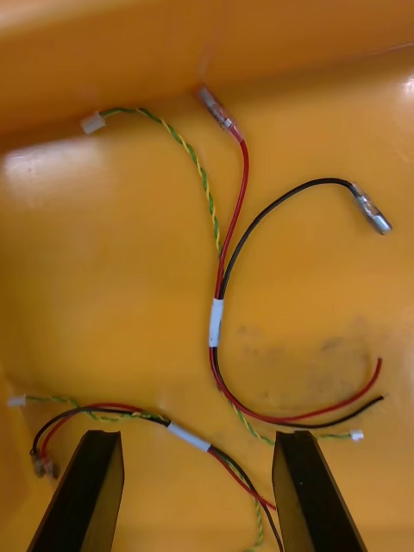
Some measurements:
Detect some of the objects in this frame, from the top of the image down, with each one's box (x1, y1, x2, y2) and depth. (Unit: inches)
1. wire harness: [198, 86, 392, 444]; 5.0 in
2. wire harness: [8, 395, 283, 552]; 7.3 in

